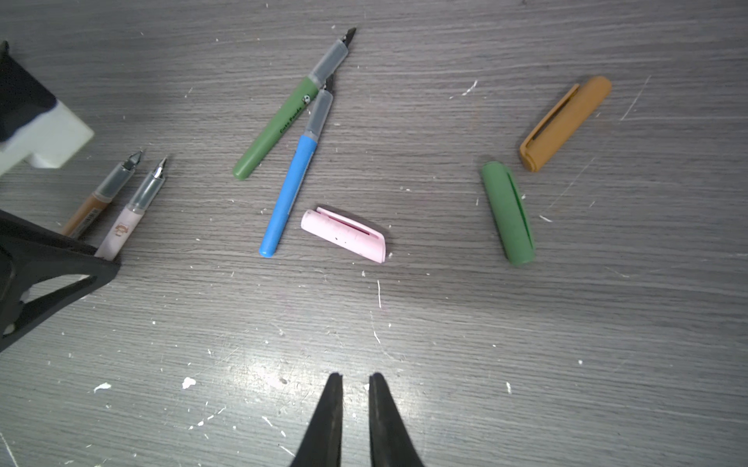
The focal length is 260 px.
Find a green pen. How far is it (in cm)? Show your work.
Position in the image: (305, 93)
Opposite edges: (234, 176), (353, 36)
Apparent span = √((353 - 234)² + (176 - 36)²) = 184 px
True span ≈ 12.1 cm
Distance from the camera = focal length · true span / apparent span = 260 · 12.1 / 184 = 17.1 cm
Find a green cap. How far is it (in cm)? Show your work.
Position in the image: (505, 198)
Opposite edges: (493, 216), (523, 207)
Apparent span = √((523 - 493)² + (216 - 207)²) = 31 px
True span ≈ 1.8 cm
Distance from the camera = focal length · true span / apparent span = 260 · 1.8 / 31 = 15.1 cm
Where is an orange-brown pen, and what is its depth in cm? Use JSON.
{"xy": [99, 198], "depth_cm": 20.0}
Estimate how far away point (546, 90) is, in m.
0.160
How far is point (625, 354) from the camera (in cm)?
15.0
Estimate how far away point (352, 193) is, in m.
0.178
